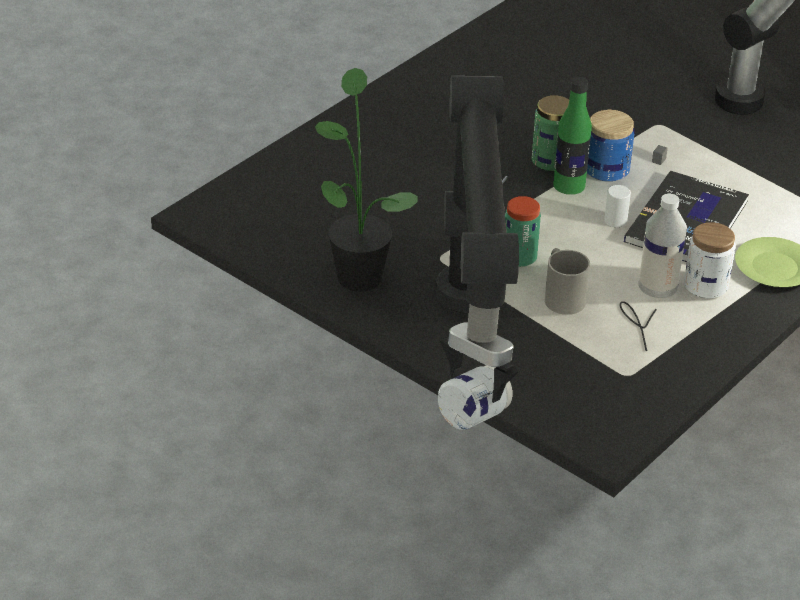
Q: Check whether the distance from the camera to the spot at pixel x=565, y=160 is below 30 feet. Format: JSON
A: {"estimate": true}
Q: Check whether the distance from the camera to the jar at x=525, y=225 is below 20 feet. Format: JSON
A: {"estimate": true}
Q: Check whether the distance from the camera to the spot at pixel x=159, y=463 is below 6 feet. Format: JSON
A: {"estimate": false}
Q: Check whether the distance from the camera to the bottle at x=663, y=250 is below 21 feet. Format: JSON
A: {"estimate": true}
Q: Check whether the distance from the camera to the spot at pixel x=731, y=219 is below 7 feet. Format: JSON
A: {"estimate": false}
Q: Check whether the distance from the camera to the spot at pixel x=718, y=225 is below 6 feet. Format: JSON
A: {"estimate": false}
